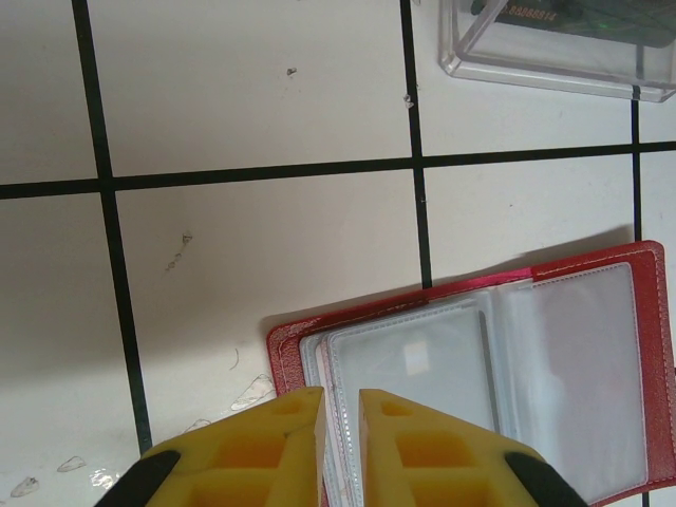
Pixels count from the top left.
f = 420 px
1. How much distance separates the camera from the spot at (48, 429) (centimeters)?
I'd say 12.1 cm.
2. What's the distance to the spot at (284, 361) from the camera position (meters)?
Estimated at 0.137 m.
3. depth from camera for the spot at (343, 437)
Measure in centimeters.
Approximately 14.1 cm.
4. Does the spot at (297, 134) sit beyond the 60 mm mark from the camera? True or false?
true
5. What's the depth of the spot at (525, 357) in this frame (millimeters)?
It's about 155 mm away.
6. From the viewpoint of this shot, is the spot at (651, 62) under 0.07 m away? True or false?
false
